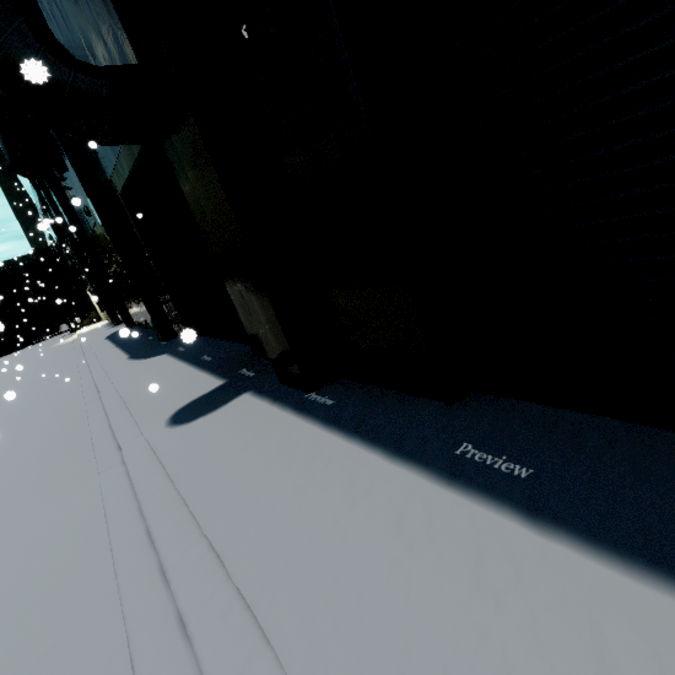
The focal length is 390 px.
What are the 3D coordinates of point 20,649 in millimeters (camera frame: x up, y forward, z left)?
(-2575, 3365, 2604)

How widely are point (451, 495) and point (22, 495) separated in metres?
6.89

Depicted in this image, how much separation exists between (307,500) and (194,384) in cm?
505

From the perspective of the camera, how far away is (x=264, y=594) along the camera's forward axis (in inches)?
104

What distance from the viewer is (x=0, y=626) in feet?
12.2

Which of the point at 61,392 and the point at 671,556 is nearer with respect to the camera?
the point at 671,556

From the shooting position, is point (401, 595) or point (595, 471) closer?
point (401, 595)

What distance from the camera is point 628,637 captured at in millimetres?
1720

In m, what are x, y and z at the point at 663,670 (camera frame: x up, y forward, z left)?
(-1.37, 1.58, -1.34)

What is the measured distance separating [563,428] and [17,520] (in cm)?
691

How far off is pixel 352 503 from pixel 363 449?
676 millimetres

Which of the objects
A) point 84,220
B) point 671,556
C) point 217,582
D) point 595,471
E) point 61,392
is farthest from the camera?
point 84,220

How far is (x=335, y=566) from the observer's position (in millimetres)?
2651

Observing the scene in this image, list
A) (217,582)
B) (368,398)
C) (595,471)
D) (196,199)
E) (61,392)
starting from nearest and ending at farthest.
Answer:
(595,471) → (217,582) → (368,398) → (196,199) → (61,392)

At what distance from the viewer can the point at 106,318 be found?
114ft

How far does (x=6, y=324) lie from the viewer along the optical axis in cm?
4228

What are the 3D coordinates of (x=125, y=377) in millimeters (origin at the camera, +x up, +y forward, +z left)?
(-1060, 10527, 5534)

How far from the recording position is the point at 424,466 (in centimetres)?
322

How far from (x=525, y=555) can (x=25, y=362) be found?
33179mm

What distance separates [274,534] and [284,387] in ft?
9.64

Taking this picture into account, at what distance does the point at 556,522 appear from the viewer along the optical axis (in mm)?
2347

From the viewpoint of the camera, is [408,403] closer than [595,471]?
No

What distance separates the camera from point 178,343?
12582mm
